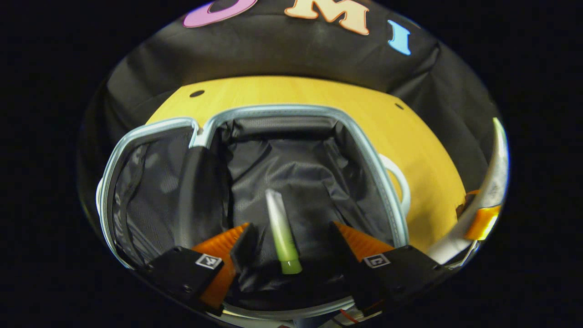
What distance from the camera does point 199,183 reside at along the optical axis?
0.132m

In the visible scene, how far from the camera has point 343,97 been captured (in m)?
0.426

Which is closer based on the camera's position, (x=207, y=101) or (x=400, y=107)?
(x=207, y=101)

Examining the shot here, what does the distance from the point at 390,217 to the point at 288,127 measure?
0.661 feet

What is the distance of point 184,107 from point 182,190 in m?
0.367

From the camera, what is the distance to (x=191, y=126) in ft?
0.602

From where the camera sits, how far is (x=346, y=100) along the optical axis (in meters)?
0.416

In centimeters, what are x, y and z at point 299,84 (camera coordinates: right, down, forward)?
(3.1, -33.4, 44.4)

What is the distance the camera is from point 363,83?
1.683 feet

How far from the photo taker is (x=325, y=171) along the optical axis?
0.708 ft

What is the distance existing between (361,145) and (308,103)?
0.252 meters

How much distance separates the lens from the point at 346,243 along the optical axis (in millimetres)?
94

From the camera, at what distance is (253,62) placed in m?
0.383

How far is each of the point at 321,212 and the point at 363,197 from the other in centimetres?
6.2

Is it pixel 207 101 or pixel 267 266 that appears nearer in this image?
pixel 267 266

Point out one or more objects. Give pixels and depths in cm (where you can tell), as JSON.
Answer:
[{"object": "open suitcase", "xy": [255, 114], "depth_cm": 20.3}, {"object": "yellow table", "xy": [423, 155]}]

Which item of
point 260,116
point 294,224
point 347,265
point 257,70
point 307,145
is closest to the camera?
point 347,265

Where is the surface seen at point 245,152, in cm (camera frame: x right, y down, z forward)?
(-7.2, -2.5, 22.1)
